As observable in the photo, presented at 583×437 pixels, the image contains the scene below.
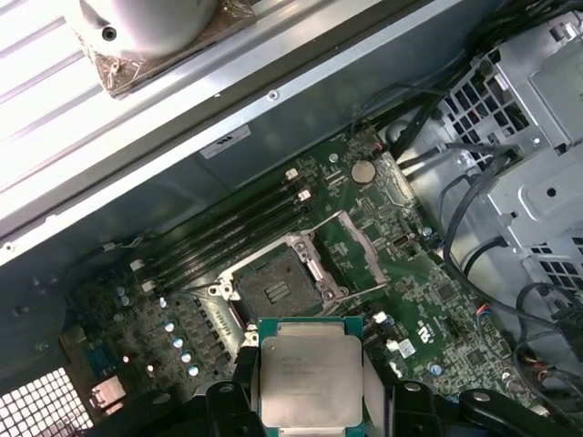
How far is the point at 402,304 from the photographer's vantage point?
0.990 feet

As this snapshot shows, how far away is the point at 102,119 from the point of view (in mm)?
334

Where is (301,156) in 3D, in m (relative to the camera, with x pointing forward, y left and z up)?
(0.313, -0.011, 0.057)

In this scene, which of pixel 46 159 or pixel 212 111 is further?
pixel 46 159

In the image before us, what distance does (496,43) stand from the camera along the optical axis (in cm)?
23.8

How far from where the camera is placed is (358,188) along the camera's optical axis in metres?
0.310

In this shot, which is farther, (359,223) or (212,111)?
(359,223)

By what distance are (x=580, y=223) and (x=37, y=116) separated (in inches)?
17.87

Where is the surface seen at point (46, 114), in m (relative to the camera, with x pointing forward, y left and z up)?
(0.335, 0.228, 0.102)

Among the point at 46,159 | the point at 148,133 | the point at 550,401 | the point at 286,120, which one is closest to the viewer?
the point at 148,133

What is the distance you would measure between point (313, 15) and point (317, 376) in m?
0.317

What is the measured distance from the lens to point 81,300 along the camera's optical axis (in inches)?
12.11

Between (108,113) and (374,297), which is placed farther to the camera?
(108,113)

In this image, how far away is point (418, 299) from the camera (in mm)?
302

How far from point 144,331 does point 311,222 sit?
16.9 centimetres

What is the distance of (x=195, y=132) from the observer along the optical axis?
0.163 m

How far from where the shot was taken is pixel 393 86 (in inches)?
10.76

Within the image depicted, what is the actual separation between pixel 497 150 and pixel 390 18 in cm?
15.2

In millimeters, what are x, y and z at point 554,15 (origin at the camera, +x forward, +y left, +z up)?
(220, -163, 127)

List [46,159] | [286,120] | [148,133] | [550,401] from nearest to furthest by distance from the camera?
[148,133]
[286,120]
[550,401]
[46,159]

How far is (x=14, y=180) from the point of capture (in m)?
0.330

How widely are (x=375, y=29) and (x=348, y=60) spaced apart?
19 millimetres

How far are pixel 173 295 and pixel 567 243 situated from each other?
1.015ft
